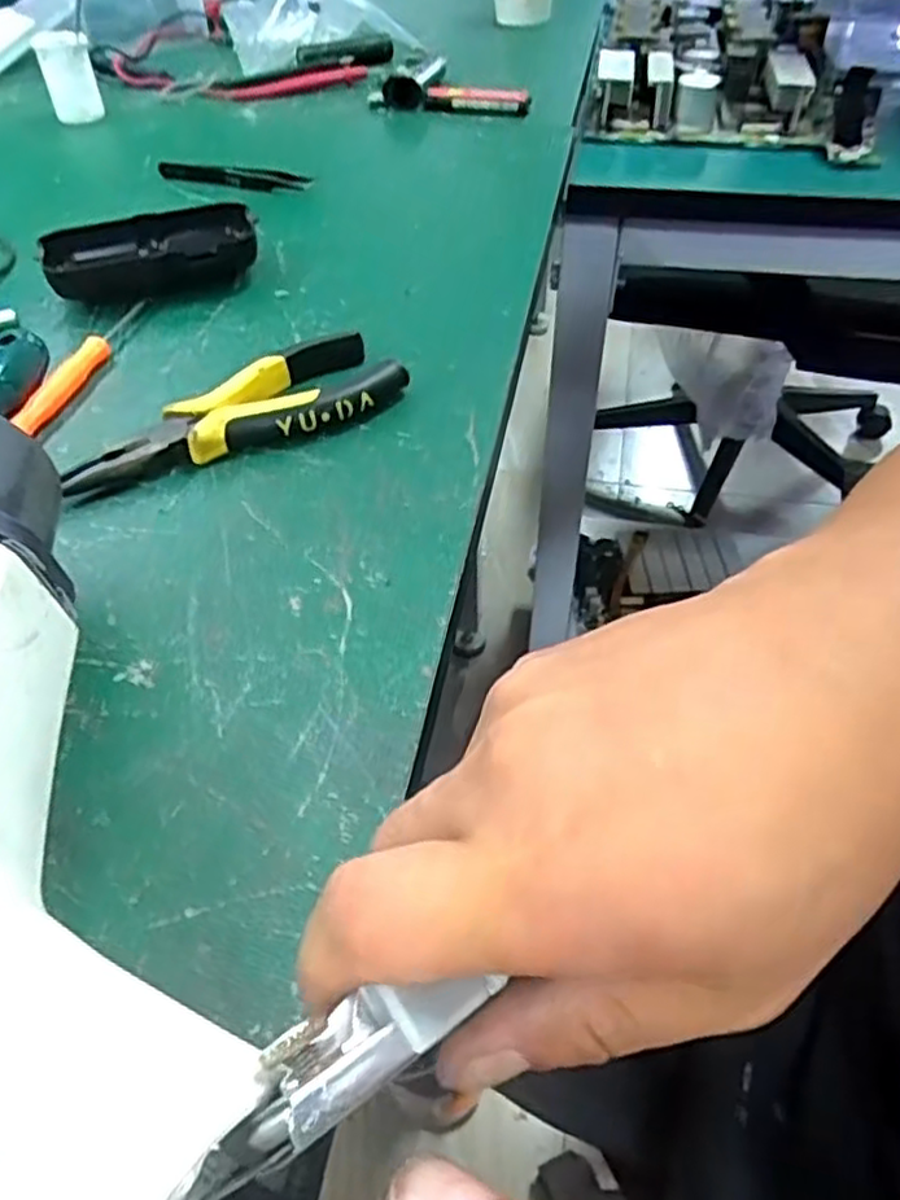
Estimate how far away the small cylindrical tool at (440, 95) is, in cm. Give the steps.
Edge pixels: (376, 91), (530, 101)
True size across the line of sight ≈ 11.4 cm
Size in pixels = √((530 - 376)² + (101 - 91)²) = 154 px
Focal length ≈ 830 px
Distance from the camera = focal length · true size / size in pixels = 830 · 11.4 / 154 = 61.4 cm
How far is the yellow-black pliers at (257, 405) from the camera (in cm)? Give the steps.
Edge pixels: (61, 476), (405, 368)
True size across the line of sight ≈ 15.1 cm
Size in pixels = √((405 - 61)² + (476 - 368)²) = 361 px
Distance from the camera = focal length · true size / size in pixels = 830 · 15.1 / 361 = 34.7 cm
